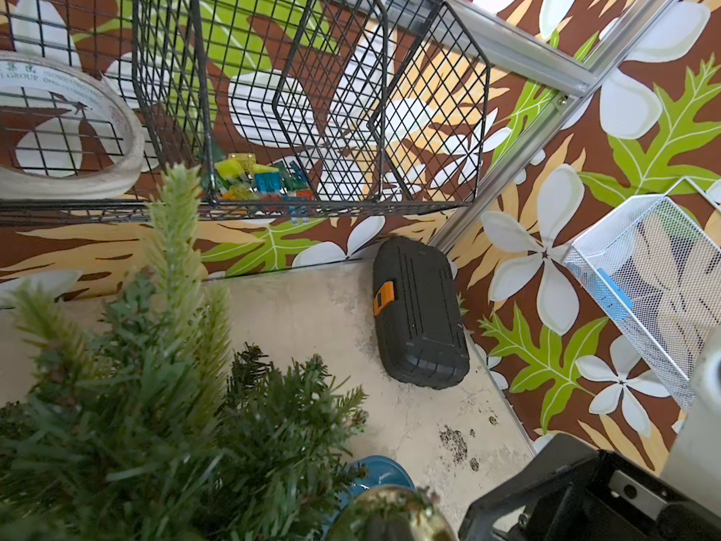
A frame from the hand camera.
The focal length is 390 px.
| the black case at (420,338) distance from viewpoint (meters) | 0.597 |
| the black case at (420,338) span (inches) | 9.9 |
